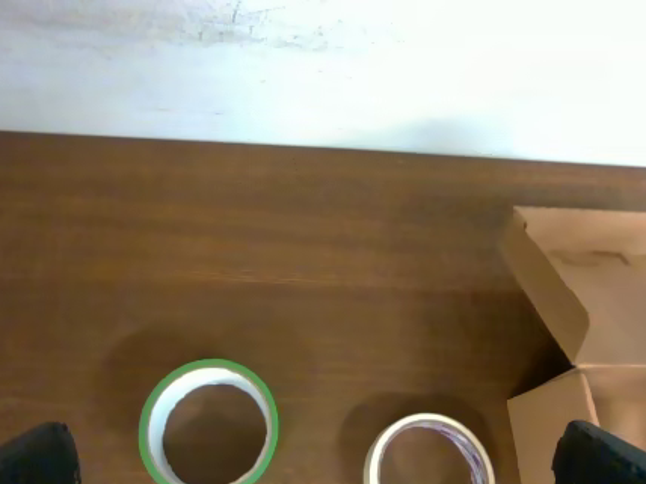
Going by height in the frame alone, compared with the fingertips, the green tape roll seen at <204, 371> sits higher.
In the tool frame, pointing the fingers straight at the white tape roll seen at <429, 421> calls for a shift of 8.0 centimetres to the right and 18.5 centimetres down.
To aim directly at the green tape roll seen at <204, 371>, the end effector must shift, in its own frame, down.
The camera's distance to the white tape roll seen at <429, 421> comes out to 36.1 centimetres.
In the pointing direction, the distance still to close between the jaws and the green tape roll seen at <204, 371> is 20.0 centimetres.
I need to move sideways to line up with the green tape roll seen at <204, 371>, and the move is 7.9 centimetres to the left.
